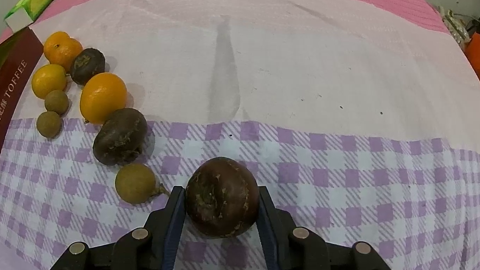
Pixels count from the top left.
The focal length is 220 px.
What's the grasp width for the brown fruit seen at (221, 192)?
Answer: Approximately 3.7 centimetres.
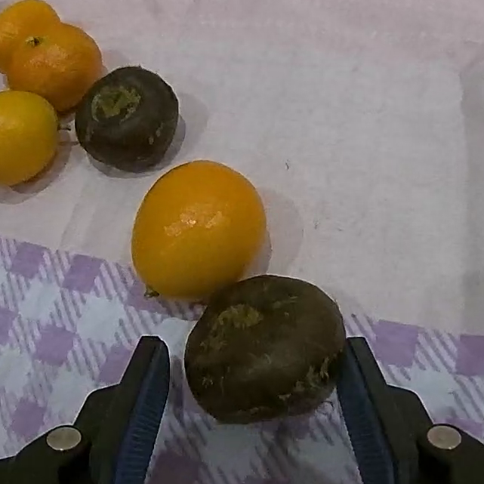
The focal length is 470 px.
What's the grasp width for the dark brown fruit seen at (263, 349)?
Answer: Approximately 3.7 centimetres.
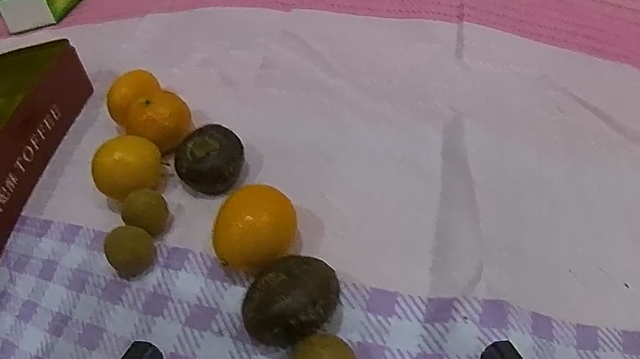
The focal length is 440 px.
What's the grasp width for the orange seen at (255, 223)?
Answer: Approximately 3.5 centimetres.
